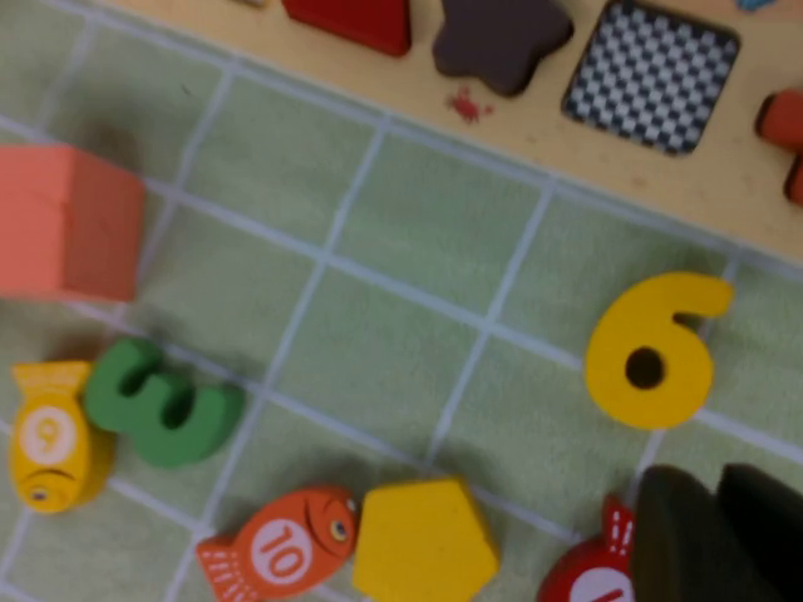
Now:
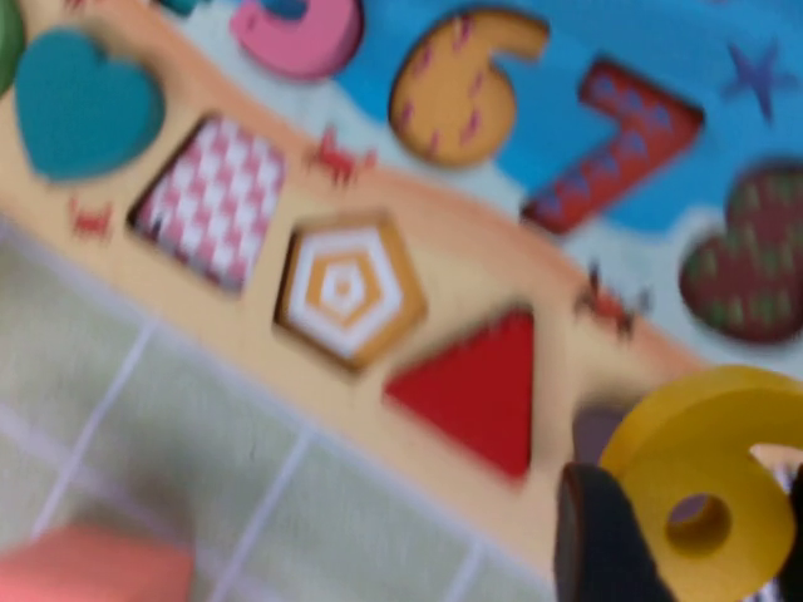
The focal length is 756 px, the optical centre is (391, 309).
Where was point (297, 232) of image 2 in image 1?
out of view
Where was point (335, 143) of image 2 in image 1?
out of view
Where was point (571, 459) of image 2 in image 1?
[441, 27]
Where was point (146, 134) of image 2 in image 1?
out of view
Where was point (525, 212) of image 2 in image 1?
out of view
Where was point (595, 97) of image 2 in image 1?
out of view
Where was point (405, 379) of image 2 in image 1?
out of view
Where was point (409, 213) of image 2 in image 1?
out of view
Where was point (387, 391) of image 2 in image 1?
[286, 3]
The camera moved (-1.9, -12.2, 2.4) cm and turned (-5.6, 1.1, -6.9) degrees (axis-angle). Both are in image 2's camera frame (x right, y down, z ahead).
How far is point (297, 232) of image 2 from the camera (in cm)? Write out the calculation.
Same point in image 1: out of view, so can't triangulate
Depth ≈ 17.7 cm
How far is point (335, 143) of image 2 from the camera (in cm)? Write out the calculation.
Same point in image 1: out of view, so can't triangulate
Depth ≈ 17.5 cm
